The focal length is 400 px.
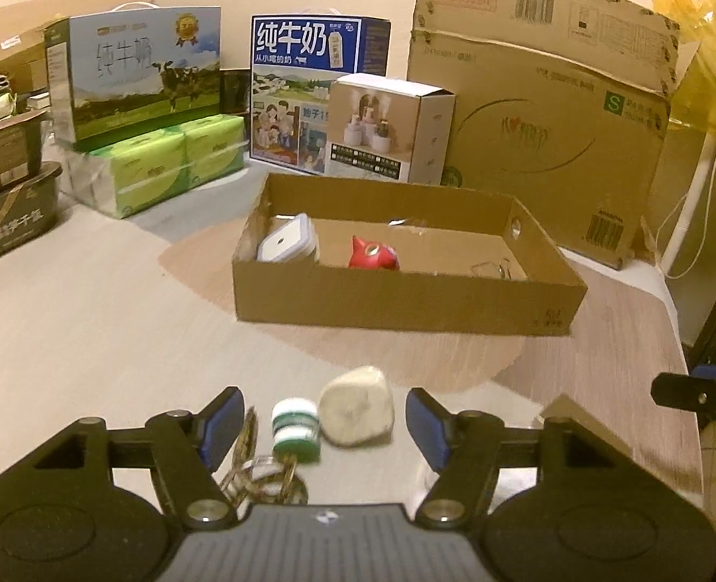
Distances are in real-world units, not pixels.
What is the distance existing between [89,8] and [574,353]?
1945mm

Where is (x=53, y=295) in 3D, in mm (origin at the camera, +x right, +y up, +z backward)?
(-324, -4, -340)

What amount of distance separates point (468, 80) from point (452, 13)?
10.8 cm

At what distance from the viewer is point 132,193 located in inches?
18.77

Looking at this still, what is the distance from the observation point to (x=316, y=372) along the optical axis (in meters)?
0.32

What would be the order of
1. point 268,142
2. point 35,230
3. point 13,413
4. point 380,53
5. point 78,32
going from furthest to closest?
point 268,142
point 380,53
point 35,230
point 78,32
point 13,413

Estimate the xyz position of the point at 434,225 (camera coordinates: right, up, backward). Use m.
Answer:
(0.105, 0.090, -0.538)

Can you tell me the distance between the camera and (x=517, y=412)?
30.4cm

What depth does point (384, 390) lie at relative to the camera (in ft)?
0.84

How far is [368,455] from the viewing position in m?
0.26

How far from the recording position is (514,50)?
1.504 feet

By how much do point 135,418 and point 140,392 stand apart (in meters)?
0.03

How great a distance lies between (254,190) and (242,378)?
0.38 m

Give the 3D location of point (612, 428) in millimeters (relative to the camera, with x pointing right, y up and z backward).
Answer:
(230, -120, -292)

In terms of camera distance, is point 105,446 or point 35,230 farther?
point 35,230

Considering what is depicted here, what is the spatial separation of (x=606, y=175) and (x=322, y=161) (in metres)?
0.45

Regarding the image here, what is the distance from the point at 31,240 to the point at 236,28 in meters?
1.29

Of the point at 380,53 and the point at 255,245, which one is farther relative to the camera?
the point at 380,53

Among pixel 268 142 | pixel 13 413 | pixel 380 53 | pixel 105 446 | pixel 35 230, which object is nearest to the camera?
pixel 105 446

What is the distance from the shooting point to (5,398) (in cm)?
22.8

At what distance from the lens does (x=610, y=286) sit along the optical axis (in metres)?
0.49

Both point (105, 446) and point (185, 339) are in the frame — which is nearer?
point (105, 446)

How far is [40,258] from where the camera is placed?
39.0 centimetres
